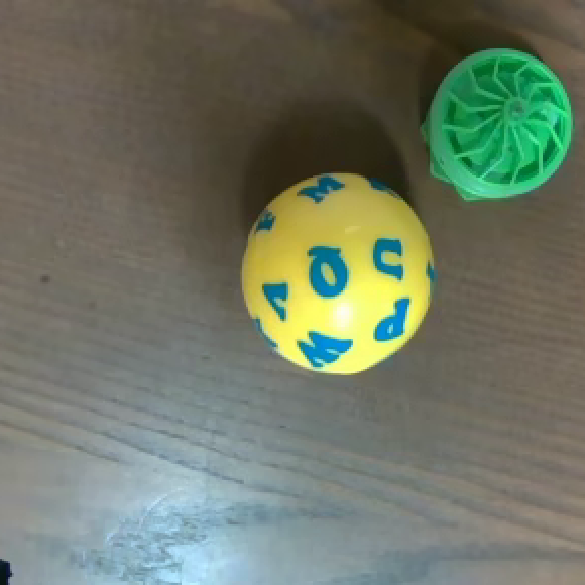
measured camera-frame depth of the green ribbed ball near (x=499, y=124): 22.6 centimeters
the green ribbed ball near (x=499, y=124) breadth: 5.2 centimeters
